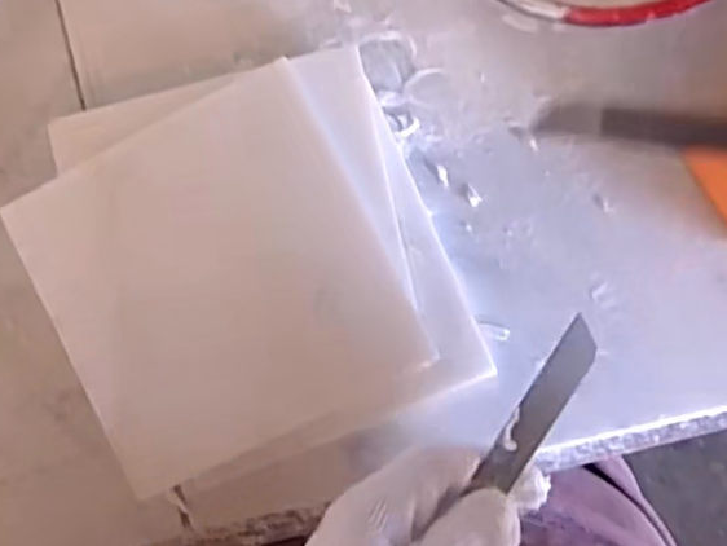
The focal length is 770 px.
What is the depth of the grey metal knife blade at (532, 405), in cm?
33.0
